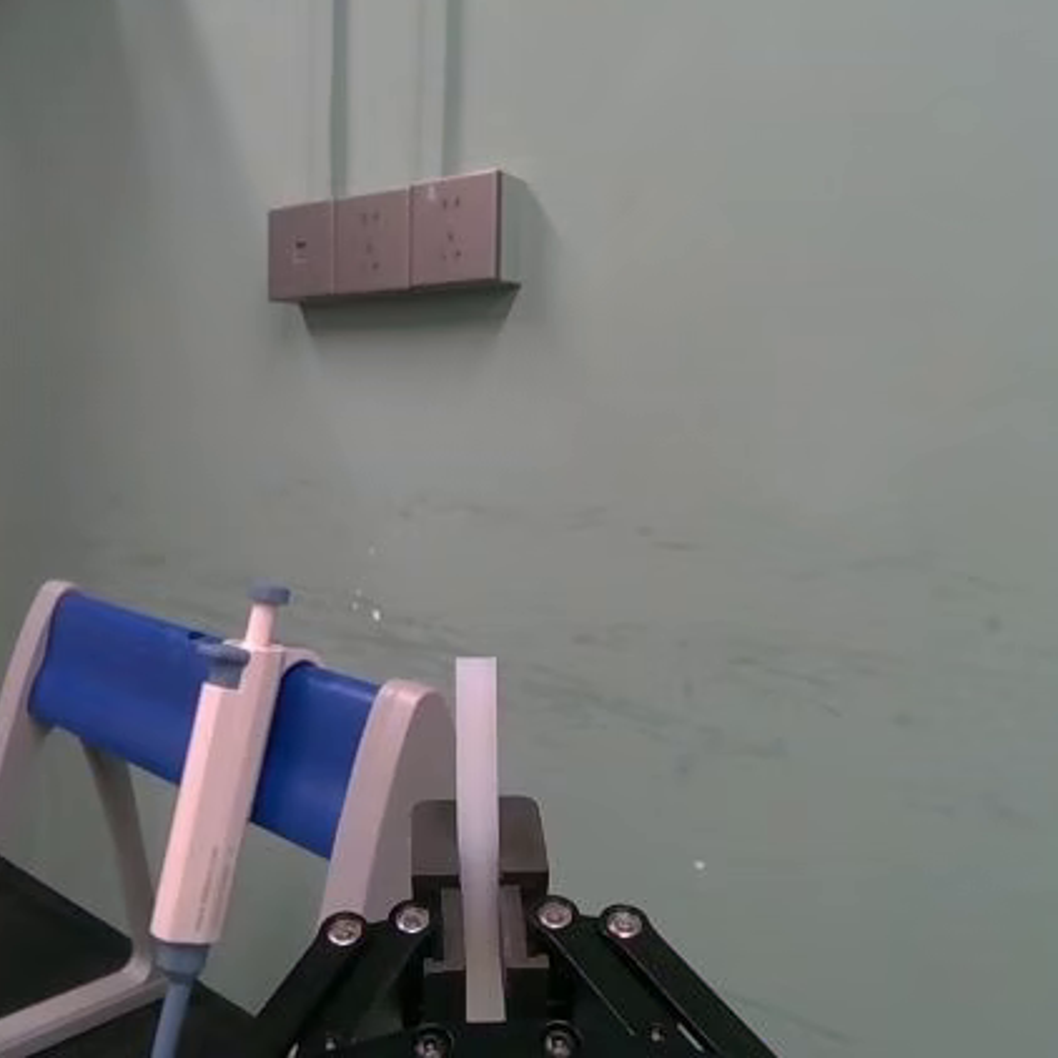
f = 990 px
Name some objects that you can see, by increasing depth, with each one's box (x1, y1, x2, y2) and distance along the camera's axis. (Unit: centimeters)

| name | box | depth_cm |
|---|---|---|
| white pipette | [150, 587, 311, 1058] | 40.0 |
| wall power socket | [268, 170, 521, 303] | 79.4 |

